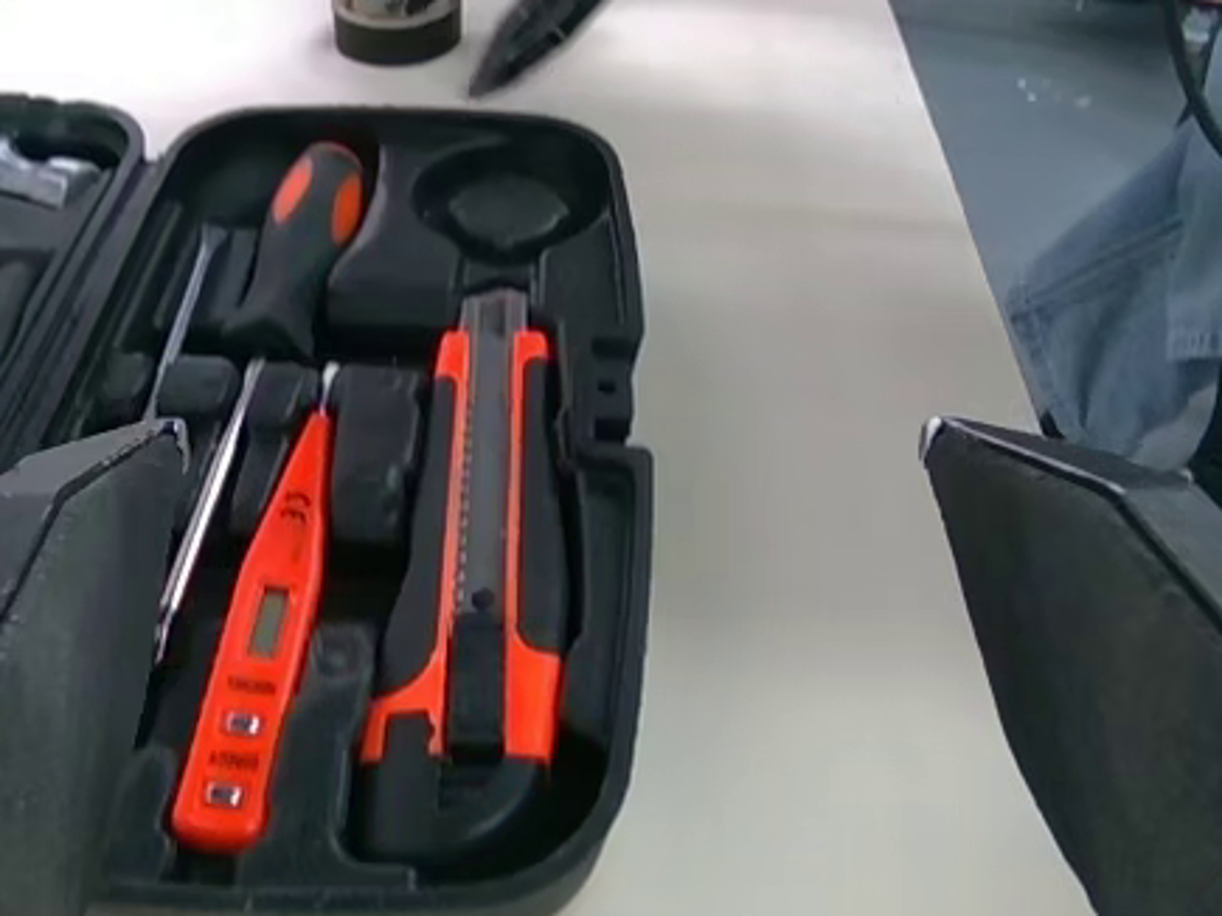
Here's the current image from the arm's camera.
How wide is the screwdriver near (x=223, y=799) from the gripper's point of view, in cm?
1.8
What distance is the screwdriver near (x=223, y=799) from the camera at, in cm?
19.9
